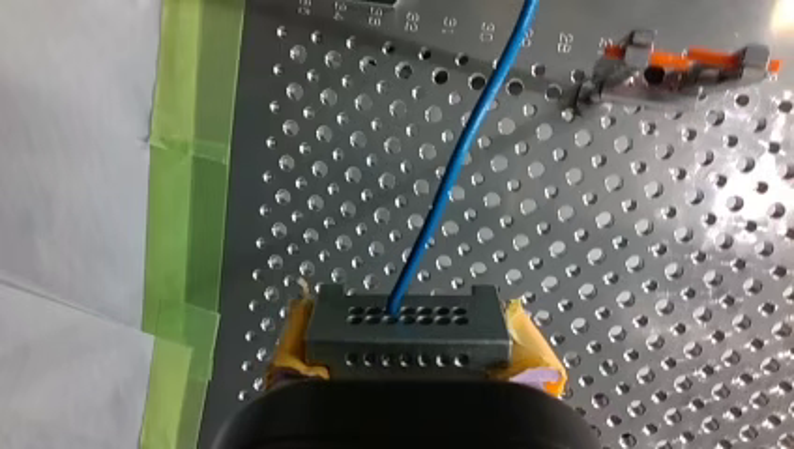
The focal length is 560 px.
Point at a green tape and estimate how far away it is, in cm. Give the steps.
Location: (188, 188)
Endpoints: (146, 220), (223, 227)
Span in the image = √((223 − 146)² + (227 − 220)²) = 77 px
Actual span ≈ 5.0 cm
Distance from the camera = focal length × actual span / span in the image = 560 × 5.0 / 77 = 36.4 cm
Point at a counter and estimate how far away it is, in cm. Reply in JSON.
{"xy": [656, 232], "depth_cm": 29.9}
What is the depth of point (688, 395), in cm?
31.2
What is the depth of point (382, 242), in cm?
32.6
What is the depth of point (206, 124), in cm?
33.1
